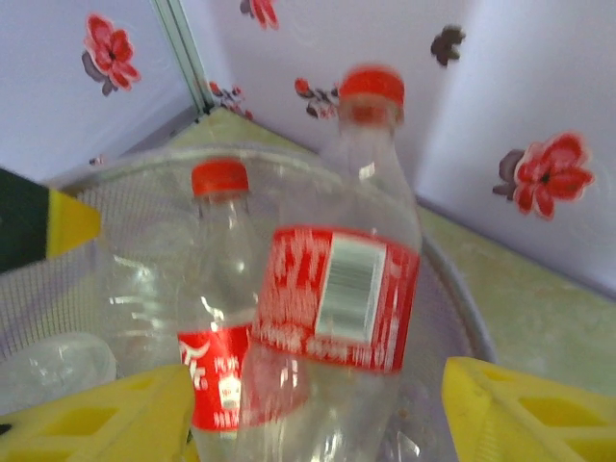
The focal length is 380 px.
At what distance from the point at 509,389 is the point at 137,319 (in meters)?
0.212

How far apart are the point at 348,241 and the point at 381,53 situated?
0.373 metres

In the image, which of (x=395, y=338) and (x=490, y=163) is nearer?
(x=395, y=338)

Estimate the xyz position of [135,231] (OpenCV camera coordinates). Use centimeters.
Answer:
(-10.6, 0.0, 22.5)

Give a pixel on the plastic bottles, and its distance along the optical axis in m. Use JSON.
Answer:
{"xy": [327, 289], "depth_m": 0.127}

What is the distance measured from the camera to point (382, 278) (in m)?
0.129

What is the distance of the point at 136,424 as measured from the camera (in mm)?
65

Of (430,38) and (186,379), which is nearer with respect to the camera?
(186,379)

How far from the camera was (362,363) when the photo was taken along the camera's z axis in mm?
126

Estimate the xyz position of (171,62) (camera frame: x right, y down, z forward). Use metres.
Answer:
(-0.251, -0.307, 0.674)

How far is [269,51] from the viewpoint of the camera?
548 millimetres

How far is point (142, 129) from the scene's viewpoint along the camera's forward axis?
0.696m

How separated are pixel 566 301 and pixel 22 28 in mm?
769

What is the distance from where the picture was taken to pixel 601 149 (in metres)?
0.347

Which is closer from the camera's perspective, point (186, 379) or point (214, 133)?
point (186, 379)

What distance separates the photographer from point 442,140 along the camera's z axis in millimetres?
456

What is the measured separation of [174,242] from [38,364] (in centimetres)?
9.4

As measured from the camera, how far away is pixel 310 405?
0.129m
